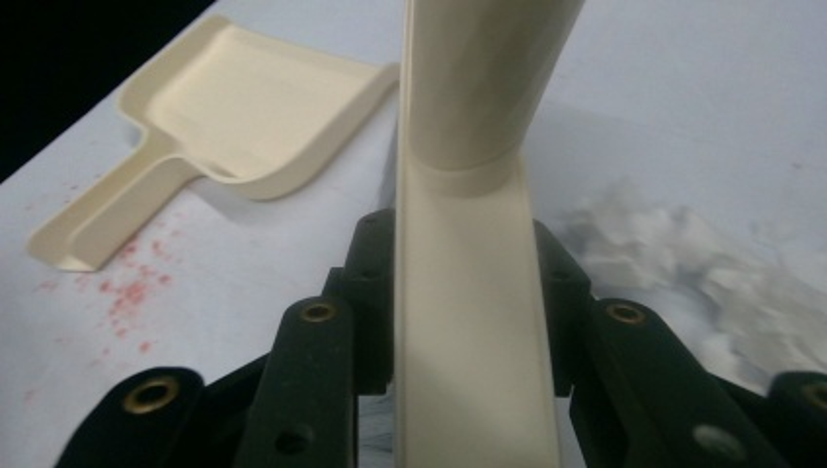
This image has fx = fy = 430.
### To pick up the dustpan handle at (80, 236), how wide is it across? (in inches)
1.2 in

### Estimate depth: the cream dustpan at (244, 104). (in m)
0.255 m

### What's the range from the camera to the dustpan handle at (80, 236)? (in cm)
20.0 cm

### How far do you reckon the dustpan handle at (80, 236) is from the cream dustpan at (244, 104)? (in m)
0.112 m

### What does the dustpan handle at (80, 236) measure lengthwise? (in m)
0.081 m

